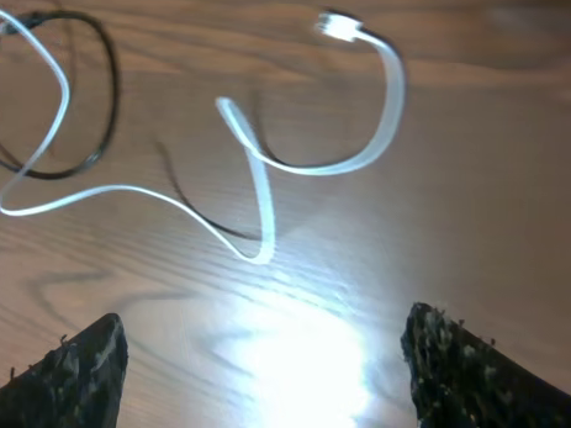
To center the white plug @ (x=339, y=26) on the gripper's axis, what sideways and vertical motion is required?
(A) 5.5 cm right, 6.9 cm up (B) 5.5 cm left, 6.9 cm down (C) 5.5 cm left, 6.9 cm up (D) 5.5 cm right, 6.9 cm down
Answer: (A)
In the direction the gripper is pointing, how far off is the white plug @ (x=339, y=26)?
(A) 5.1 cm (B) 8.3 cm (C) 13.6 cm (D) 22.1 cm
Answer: (D)
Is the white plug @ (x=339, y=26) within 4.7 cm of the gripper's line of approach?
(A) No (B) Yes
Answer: (A)
